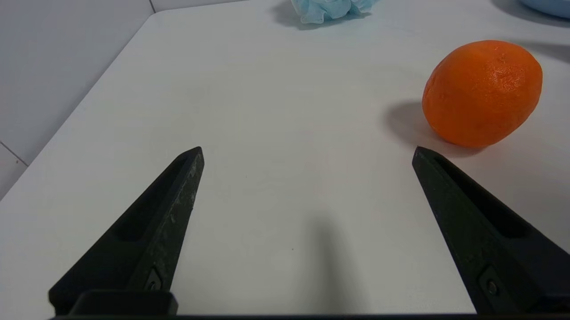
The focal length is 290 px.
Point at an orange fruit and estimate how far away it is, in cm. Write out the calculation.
Pixel: (482, 92)
Opposite edges: (446, 56), (517, 127)
Span in the image = √((517 - 446)² + (127 - 56)²) = 100 px
Actual span ≈ 6.9 cm
Depth = focal length · actual span / span in the image = 290 · 6.9 / 100 = 20.0 cm
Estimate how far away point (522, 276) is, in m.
0.067
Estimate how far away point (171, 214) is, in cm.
8.7
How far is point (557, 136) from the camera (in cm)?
22.9
